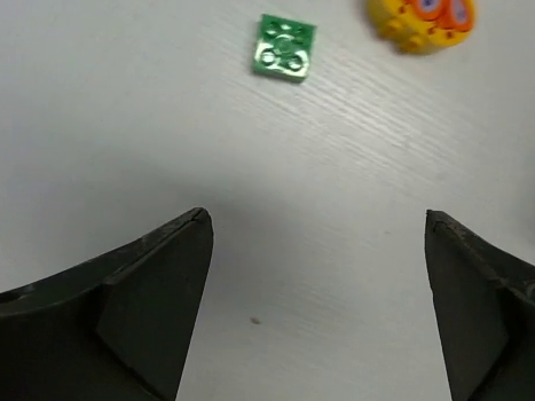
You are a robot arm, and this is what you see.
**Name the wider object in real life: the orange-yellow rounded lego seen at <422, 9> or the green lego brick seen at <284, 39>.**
the orange-yellow rounded lego

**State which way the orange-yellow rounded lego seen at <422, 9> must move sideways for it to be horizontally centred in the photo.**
left

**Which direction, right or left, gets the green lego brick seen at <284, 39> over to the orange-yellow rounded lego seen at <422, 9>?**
right

